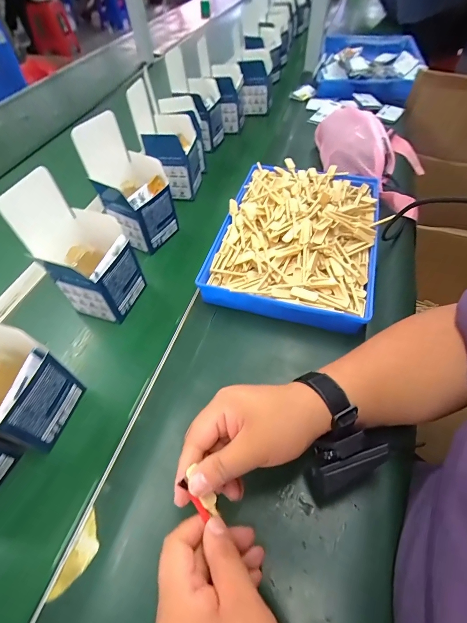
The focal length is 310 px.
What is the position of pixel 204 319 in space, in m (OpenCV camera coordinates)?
(-0.041, 0.011, 0.435)

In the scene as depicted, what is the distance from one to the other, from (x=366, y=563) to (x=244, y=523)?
0.112 metres

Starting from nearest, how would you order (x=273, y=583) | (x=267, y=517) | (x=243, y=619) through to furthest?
(x=243, y=619), (x=273, y=583), (x=267, y=517)

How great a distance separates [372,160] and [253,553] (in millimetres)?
615

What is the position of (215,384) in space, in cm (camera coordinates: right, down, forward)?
(-2.3, 9.1, 38.8)

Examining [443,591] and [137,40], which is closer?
[443,591]

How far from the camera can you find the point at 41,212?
1.233 feet

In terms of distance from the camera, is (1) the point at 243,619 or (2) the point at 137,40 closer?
(1) the point at 243,619

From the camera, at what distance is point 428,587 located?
22.9cm

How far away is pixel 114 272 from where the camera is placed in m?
0.407

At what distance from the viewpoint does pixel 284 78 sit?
0.983 meters

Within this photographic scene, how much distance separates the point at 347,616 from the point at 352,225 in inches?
17.08

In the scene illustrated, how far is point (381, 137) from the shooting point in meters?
0.579

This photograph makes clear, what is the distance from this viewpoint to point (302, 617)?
0.834 ft

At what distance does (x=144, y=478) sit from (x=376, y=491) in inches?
9.06

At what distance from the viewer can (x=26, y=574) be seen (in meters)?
0.345

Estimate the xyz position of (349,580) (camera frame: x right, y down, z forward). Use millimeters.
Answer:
(102, 235, 271)

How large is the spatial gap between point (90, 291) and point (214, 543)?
311 millimetres

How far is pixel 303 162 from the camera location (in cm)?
75.9

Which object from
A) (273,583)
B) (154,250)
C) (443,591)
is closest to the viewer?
(443,591)

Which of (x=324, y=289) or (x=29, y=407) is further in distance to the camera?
(x=324, y=289)

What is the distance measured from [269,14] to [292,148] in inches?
25.62

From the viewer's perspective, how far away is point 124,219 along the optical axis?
19.44 inches
